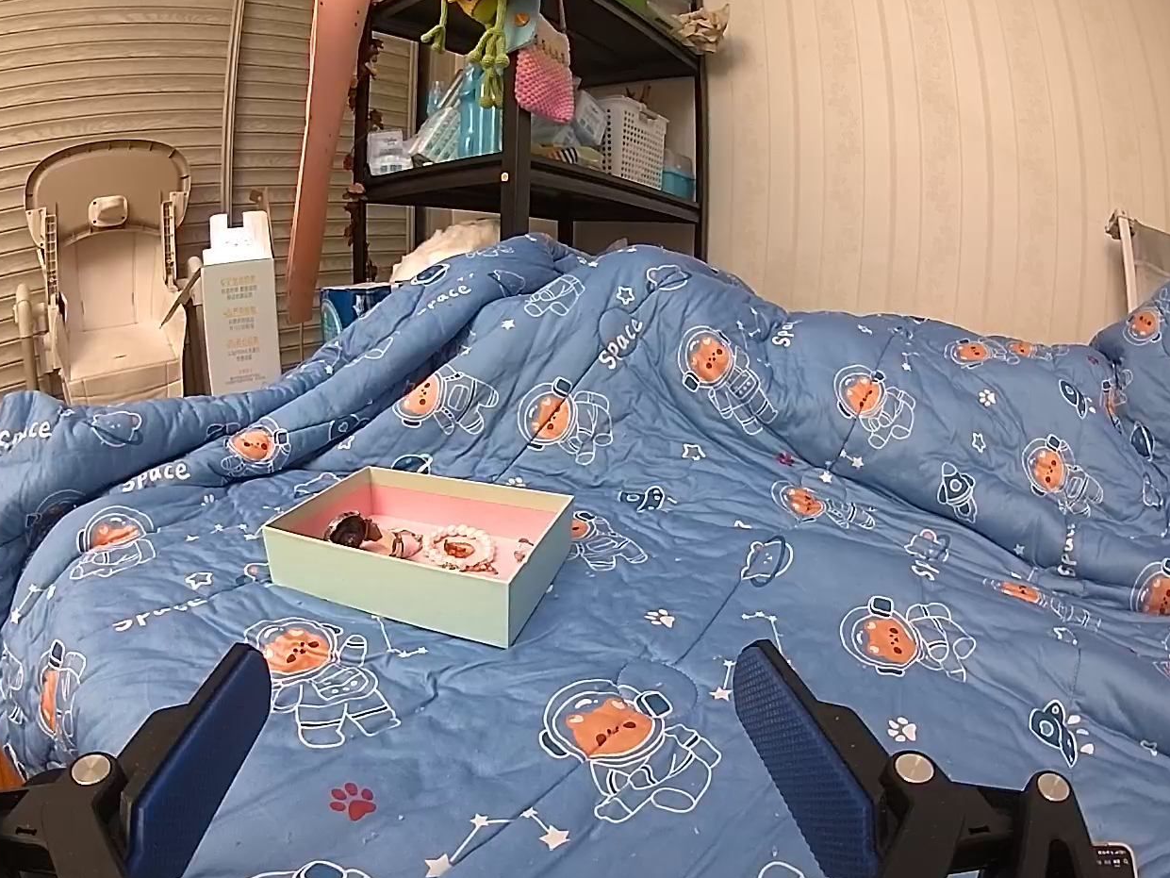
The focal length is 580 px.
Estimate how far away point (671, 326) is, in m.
0.627
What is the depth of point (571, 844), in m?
0.216
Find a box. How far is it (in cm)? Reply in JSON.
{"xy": [408, 591], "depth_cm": 36.6}
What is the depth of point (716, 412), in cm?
61.6
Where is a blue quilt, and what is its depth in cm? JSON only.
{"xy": [535, 863], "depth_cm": 20.6}
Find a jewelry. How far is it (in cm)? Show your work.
Location: (461, 548)
Edges: (422, 547), (493, 547)
Size in pixels = 493 - 422 = 71 px
Real size ≈ 5.8 cm
Depth = focal length * real size / size in pixels = 580 * 5.8 / 71 = 47.4 cm
